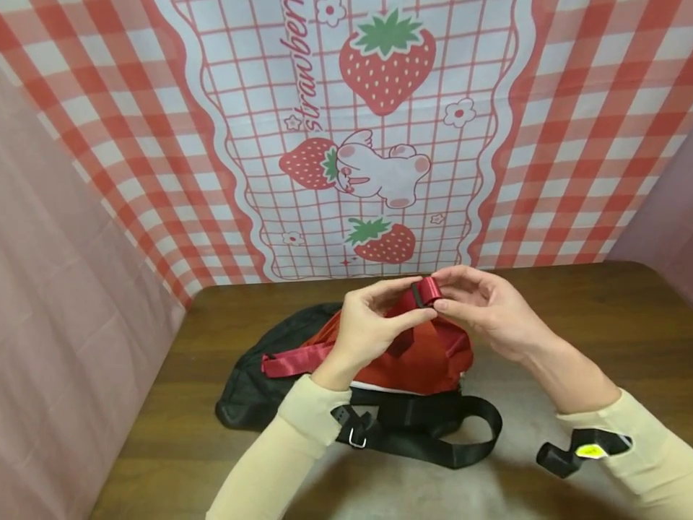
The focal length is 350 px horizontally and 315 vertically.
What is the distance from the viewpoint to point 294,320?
0.724 metres

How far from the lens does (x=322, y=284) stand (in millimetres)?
879

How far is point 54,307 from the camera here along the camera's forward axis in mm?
476

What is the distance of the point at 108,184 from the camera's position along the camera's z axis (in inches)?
22.55

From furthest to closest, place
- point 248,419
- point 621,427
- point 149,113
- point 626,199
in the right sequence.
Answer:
point 626,199 → point 248,419 → point 149,113 → point 621,427

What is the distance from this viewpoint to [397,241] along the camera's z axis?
0.732m

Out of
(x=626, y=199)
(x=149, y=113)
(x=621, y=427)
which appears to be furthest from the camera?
(x=626, y=199)

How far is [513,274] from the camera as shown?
789mm

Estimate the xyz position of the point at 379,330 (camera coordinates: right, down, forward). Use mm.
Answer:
(37, 90, 406)

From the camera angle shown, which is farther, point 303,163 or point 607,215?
point 607,215

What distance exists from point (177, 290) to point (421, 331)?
54.6 cm

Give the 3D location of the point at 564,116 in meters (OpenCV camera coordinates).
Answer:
(0.329, -0.241, 0.557)

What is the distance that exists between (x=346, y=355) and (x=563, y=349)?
22.5 centimetres

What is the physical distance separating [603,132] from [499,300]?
1.308ft

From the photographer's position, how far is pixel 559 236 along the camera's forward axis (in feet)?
2.411

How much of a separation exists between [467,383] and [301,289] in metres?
0.427

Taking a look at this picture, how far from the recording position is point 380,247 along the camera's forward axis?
2.461 feet

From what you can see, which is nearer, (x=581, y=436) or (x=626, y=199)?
(x=581, y=436)

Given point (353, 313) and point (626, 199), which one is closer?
point (353, 313)

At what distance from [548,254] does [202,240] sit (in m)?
0.738

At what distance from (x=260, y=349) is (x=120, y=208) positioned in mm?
386

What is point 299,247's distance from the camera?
0.750 metres

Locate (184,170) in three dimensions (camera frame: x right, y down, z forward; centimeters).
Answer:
(-28.8, -17.6, 60.2)
